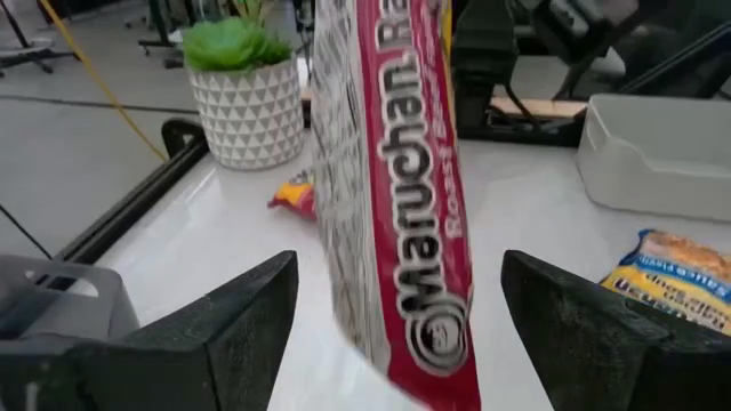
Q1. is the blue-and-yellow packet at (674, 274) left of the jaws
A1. No

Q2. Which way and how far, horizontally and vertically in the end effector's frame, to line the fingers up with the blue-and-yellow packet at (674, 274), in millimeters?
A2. Right 233 mm and down 94 mm

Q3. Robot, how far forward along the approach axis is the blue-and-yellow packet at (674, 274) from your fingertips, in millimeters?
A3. Roughly 161 mm

